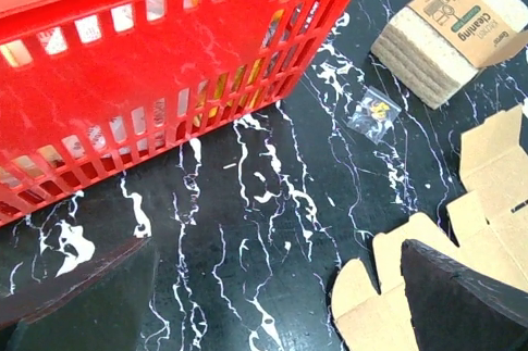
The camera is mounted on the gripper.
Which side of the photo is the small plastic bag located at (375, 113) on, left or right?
Right.
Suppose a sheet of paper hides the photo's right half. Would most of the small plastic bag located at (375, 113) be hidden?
Yes.
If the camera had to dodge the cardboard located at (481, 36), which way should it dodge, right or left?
Left.
